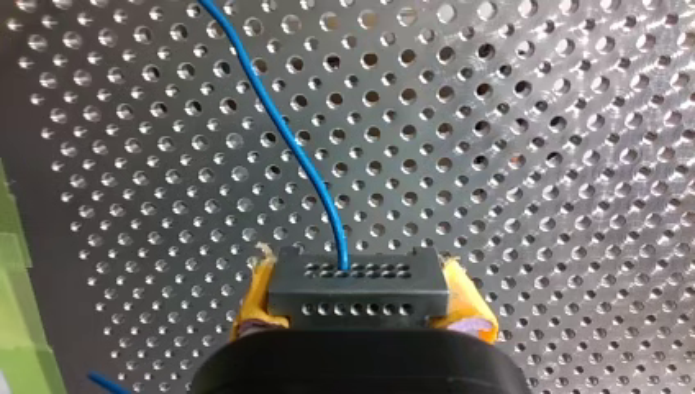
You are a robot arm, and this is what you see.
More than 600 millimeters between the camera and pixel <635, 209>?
No
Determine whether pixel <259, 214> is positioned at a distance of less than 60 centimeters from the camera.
Yes
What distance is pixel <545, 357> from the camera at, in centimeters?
It's about 33.2 centimeters away.
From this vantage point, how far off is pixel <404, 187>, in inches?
It's 11.4 inches away.
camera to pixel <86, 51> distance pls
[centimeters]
That's 26.9 centimeters.
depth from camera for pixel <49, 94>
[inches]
I'd estimate 11.0 inches.
